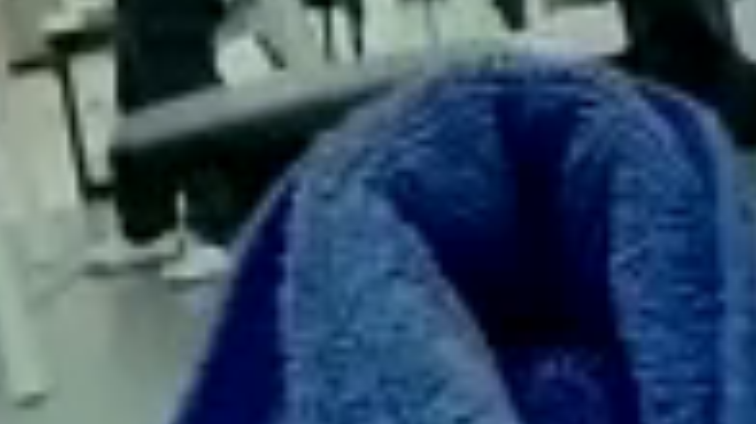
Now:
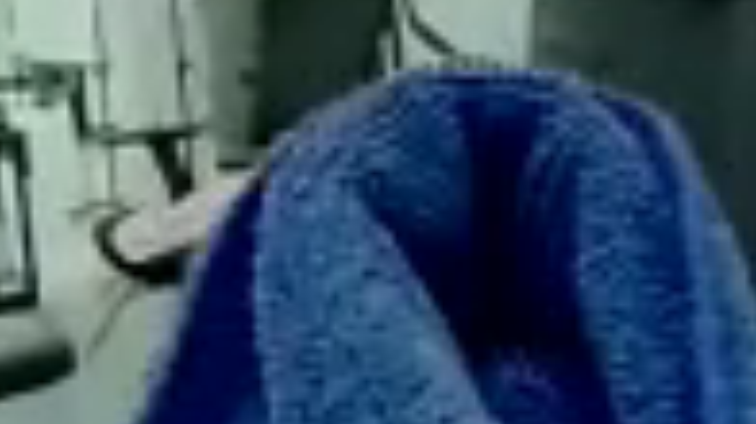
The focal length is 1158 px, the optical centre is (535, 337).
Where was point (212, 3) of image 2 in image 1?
out of view
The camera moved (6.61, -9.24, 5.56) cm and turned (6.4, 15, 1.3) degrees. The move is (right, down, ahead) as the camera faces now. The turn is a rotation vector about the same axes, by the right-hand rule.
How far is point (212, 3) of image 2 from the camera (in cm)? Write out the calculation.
Match in image 1: out of view, so can't triangulate
Depth by eye ~ 315.6 cm
